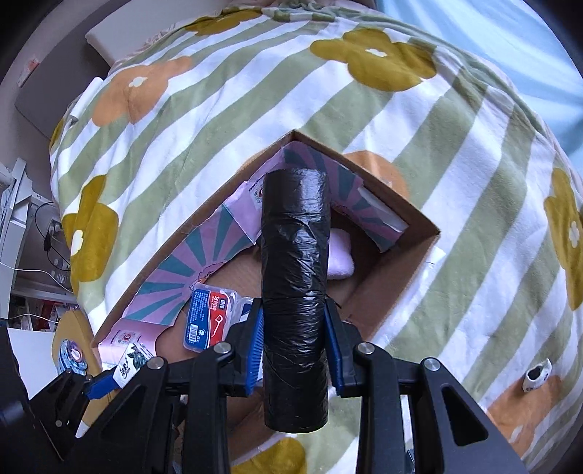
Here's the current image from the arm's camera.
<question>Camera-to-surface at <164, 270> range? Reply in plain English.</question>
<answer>I'd say 179 millimeters.</answer>
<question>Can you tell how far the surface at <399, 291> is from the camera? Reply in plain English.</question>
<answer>Around 150 millimeters.</answer>
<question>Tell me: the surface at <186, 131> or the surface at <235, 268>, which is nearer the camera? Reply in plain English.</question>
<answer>Looks like the surface at <235, 268>.</answer>
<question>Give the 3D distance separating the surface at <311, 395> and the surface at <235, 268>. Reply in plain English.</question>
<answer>~190 millimeters</answer>
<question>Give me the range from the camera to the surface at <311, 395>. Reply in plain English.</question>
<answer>Approximately 92 millimeters.</answer>
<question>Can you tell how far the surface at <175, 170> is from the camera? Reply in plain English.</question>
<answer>The depth is 301 millimeters.</answer>
